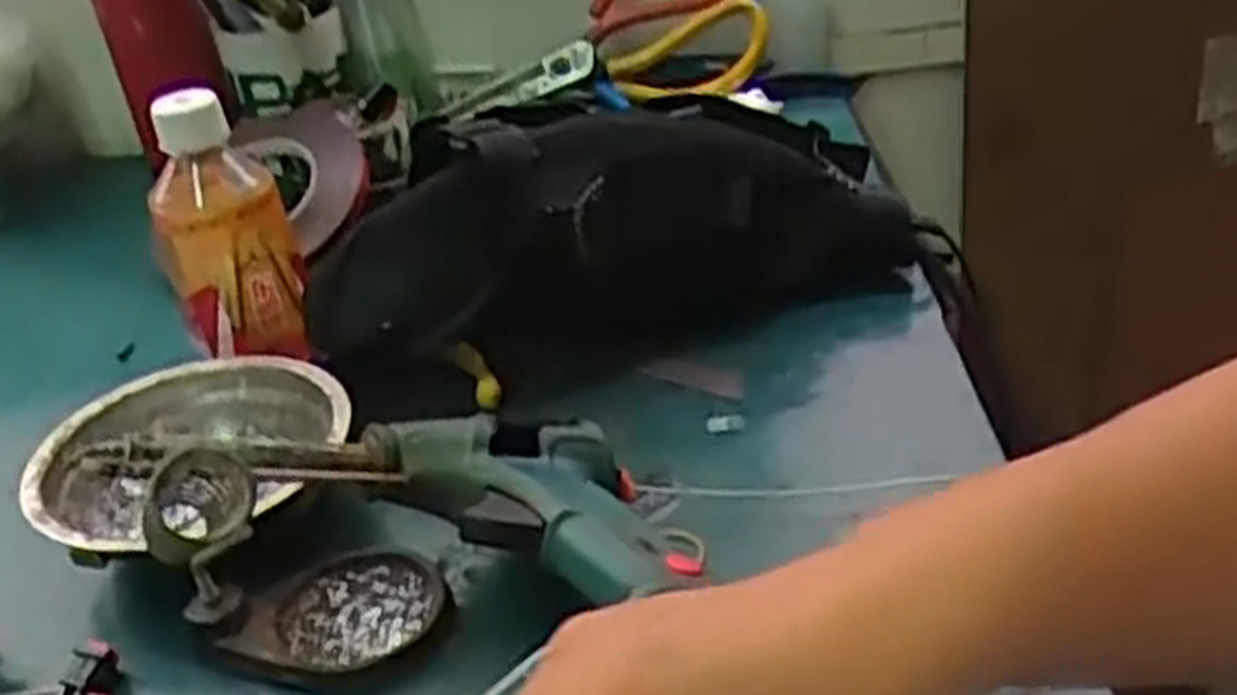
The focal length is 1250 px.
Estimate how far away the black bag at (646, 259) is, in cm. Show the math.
Edge pixels: (305, 305), (908, 206)
Real size: about 27.8 cm
Apparent size = sqrt((908 - 305)^2 + (305 - 206)^2) = 611 px
Distance = focal length * real size / apparent size = 1250 * 27.8 / 611 = 56.9 cm
